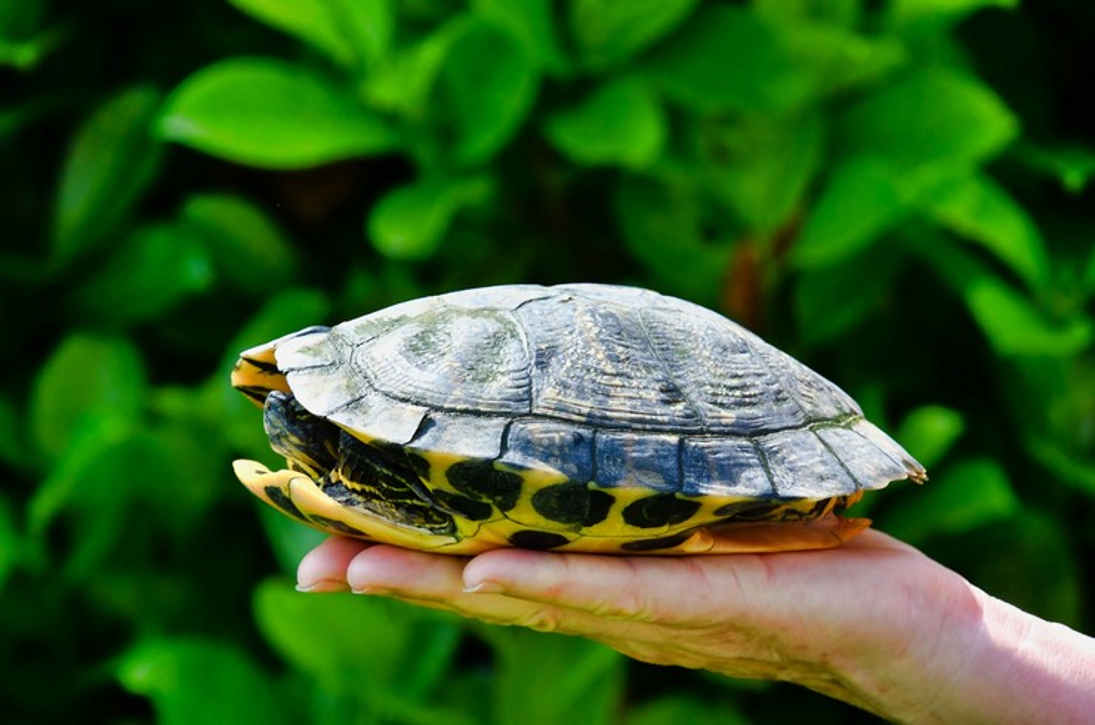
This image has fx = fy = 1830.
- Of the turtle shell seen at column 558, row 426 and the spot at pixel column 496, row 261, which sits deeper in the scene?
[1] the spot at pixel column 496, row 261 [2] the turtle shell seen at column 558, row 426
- 1
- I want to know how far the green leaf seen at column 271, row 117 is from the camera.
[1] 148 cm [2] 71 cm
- 2
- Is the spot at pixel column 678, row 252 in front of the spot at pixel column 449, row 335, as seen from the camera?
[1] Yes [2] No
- 2
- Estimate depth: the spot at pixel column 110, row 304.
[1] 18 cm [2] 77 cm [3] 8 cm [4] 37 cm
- 2
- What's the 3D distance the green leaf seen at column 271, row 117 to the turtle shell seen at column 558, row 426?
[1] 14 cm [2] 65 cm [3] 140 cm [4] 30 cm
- 4
